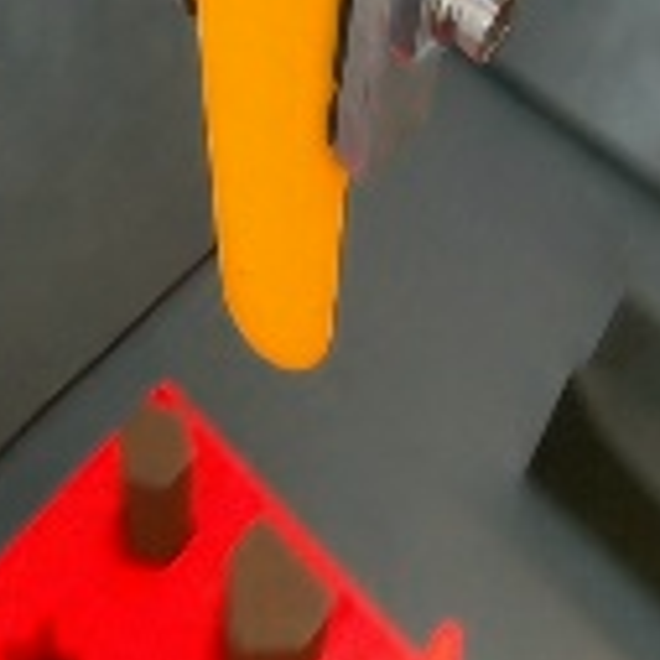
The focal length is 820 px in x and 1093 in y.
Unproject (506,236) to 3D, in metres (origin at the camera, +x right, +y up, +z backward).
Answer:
(0.120, 0.049, -0.574)

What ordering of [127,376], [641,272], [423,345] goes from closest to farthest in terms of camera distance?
[127,376]
[423,345]
[641,272]

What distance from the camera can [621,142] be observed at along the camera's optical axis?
2.016 feet

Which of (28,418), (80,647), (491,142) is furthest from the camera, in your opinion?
(491,142)

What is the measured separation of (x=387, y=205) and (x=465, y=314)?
0.268 feet

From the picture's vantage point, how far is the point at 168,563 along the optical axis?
0.373 meters

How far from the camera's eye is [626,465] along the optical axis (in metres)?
0.430

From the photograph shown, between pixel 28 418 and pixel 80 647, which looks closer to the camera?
pixel 80 647

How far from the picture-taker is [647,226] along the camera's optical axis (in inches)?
23.53

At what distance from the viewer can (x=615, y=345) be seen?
0.515 meters

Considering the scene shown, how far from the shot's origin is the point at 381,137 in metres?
0.129

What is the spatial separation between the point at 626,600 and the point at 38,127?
0.370m

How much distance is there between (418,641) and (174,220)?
0.230 meters

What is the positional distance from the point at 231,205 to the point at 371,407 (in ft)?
1.105

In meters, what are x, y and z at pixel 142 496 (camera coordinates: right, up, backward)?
(-0.078, -0.051, -0.339)

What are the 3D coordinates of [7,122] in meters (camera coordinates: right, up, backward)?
(-0.177, 0.085, -0.427)

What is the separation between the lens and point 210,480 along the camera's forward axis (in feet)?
1.300

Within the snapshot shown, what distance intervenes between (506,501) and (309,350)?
30.4 centimetres

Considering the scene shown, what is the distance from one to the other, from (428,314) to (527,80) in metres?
0.196

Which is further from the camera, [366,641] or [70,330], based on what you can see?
[70,330]

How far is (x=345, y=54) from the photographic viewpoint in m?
0.122

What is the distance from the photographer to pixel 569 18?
0.629 meters

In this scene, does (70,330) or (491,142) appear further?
(491,142)
